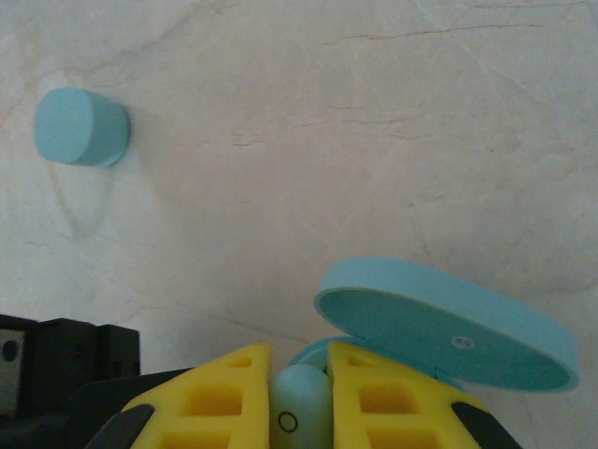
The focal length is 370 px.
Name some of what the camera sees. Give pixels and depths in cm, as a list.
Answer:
- charging case (439, 327): 8.4 cm
- table (327, 159): 14.5 cm
- blue puck (79, 126): 18.7 cm

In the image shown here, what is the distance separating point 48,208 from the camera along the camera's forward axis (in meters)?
0.25

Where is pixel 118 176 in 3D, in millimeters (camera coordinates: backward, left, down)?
(-210, 102, -28)

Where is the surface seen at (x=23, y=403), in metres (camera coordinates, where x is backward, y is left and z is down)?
(-0.112, 0.083, 0.055)

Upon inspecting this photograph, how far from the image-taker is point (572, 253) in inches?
4.16

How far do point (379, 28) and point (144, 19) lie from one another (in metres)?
0.14

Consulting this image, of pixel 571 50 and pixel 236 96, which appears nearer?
pixel 571 50

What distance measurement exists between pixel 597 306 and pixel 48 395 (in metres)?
0.17

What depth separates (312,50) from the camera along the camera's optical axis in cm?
14.9

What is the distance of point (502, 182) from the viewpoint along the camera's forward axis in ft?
0.38

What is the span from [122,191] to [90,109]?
4.6 centimetres

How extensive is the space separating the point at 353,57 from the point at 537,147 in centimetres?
7.2

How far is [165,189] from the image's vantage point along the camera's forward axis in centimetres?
19.1

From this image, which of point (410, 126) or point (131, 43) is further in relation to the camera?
point (131, 43)

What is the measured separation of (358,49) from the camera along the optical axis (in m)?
0.14

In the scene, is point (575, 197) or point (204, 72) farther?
point (204, 72)

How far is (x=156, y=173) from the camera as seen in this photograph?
7.64 inches

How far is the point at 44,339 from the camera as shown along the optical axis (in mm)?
120
